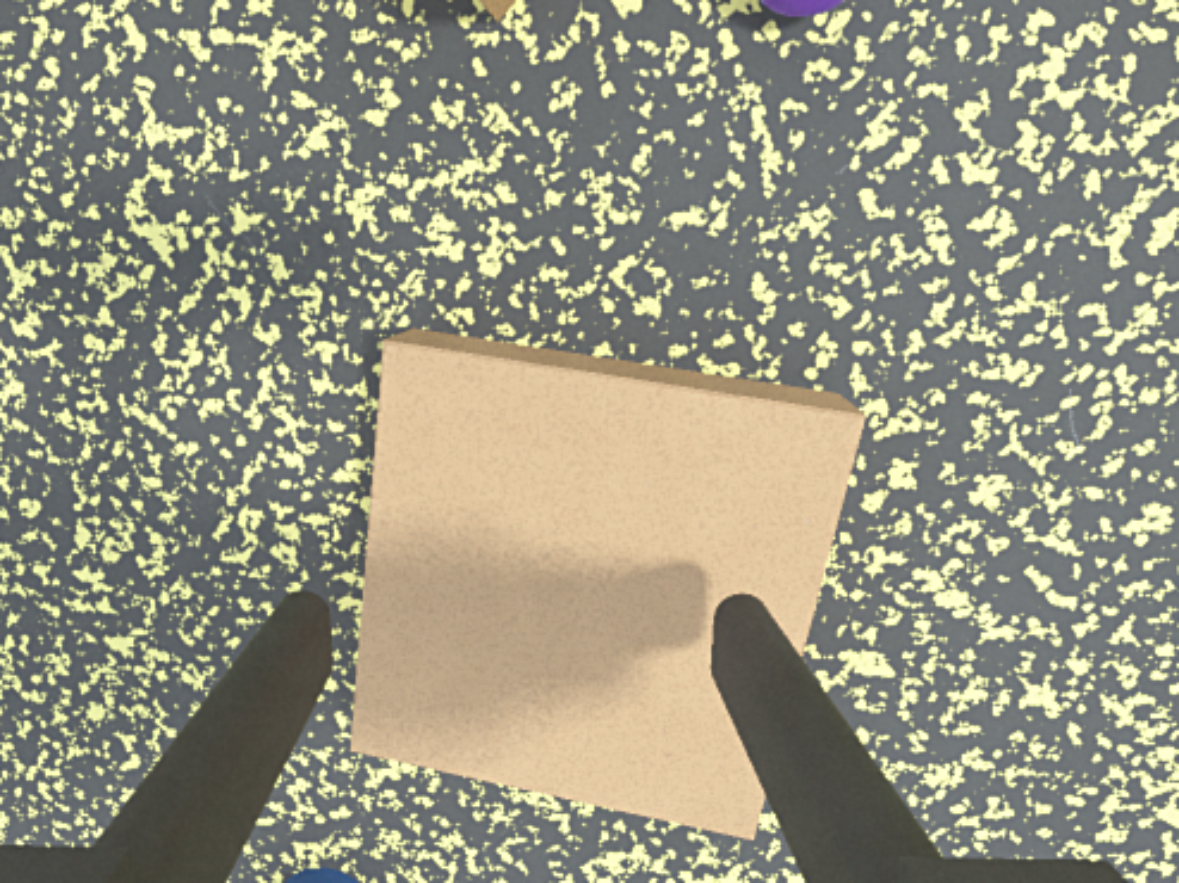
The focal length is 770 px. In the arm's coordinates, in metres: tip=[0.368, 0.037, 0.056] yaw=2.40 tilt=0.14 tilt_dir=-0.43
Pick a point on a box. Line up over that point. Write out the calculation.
Box: pixel (583, 566)
Spot straight below the gripper: (538, 583)
Error right in the picture ≈ 0.010 m
Error up in the picture ≈ 0.005 m
Picture right, in the arm's axes = (cos(yaw), sin(yaw)) = (cos(2.40), sin(2.40)) = (-0.737, 0.675)
Picture up, in the arm's axes = (-sin(yaw), cos(yaw)) = (-0.675, -0.737)
Move = error right * picture right + error up * picture up = 0.010 * (-0.737, 0.675) + 0.005 * (-0.675, -0.737) = (-0.011, 0.003) m
Goal = tip + move = (0.368, 0.037) + (-0.011, 0.003) = (0.357, 0.040) m
Length of the move = sqrt((-0.011)^2 + 0.003^2) = 0.011 m
Lined up to begin with (within 0.02 m)? 0.011 < 0.02, so yes
